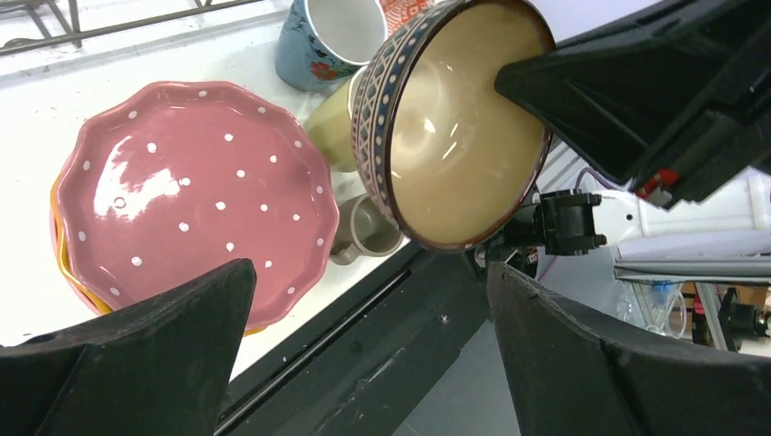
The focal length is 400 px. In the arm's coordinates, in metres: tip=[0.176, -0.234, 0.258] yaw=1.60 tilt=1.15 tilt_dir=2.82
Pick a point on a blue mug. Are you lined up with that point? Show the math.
Blue mug: pixel (355, 24)
Where the gripper would land, going straight down: (210, 272)
Error right in the picture ≈ 0.092 m
Error up in the picture ≈ 0.228 m
Picture right, in the arm's axes = (cos(yaw), sin(yaw)) = (cos(1.60), sin(1.60)) = (-0.029, 1.000)
Picture up, in the arm's axes = (-sin(yaw), cos(yaw)) = (-1.000, -0.029)
Move = error right · picture right + error up · picture up = 0.092 · (-0.029, 1.000) + 0.228 · (-1.000, -0.029) = (-0.231, 0.085) m
Target = tip + move = (0.176, -0.234) + (-0.231, 0.085) = (-0.055, -0.149) m
Length of the move = √((-0.231)² + 0.085²) = 0.246 m
Lined up (within 0.02 m)? 0.246 ≥ 0.02, so no
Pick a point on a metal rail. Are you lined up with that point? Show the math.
Metal rail: pixel (23, 44)
Where the gripper would land, going straight down: (210, 272)
Error right in the picture ≈ -0.139 m
Error up in the picture ≈ 0.161 m
Picture right, in the arm's axes = (cos(yaw), sin(yaw)) = (cos(1.60), sin(1.60)) = (-0.029, 1.000)
Picture up, in the arm's axes = (-sin(yaw), cos(yaw)) = (-1.000, -0.029)
Move = error right · picture right + error up · picture up = -0.139 · (-0.029, 1.000) + 0.161 · (-1.000, -0.029) = (-0.157, -0.144) m
Target = tip + move = (0.176, -0.234) + (-0.157, -0.144) = (0.019, -0.378) m
Length of the move = √((-0.157)² + (-0.144)²) = 0.213 m
Lined up (within 0.02 m)? 0.213 ≥ 0.02, so no
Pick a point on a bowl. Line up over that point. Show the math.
Bowl: pixel (451, 145)
Where the gripper would land, going straight down: (210, 272)
Error right in the picture ≈ 0.069 m
Error up in the picture ≈ 0.068 m
Picture right, in the arm's axes = (cos(yaw), sin(yaw)) = (cos(1.60), sin(1.60)) = (-0.029, 1.000)
Picture up, in the arm's axes = (-sin(yaw), cos(yaw)) = (-1.000, -0.029)
Move = error right · picture right + error up · picture up = 0.069 · (-0.029, 1.000) + 0.068 · (-1.000, -0.029) = (-0.070, 0.067) m
Target = tip + move = (0.176, -0.234) + (-0.070, 0.067) = (0.106, -0.167) m
Length of the move = √((-0.070)² + 0.067²) = 0.097 m
Already lined up (within 0.02 m)? 0.097 ≥ 0.02, so no
